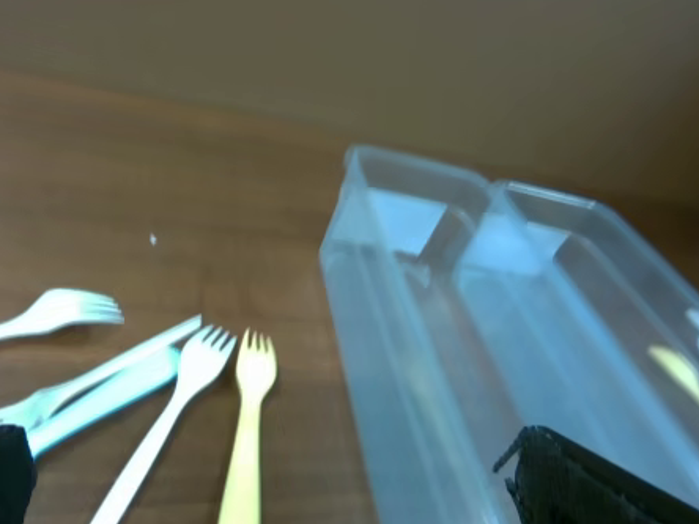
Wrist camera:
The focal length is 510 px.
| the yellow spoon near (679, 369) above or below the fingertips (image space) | above |
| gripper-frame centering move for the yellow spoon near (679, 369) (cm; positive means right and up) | [30.9, -16.6] |
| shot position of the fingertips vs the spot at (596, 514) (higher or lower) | higher |
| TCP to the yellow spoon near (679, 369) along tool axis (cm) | 24.5 |
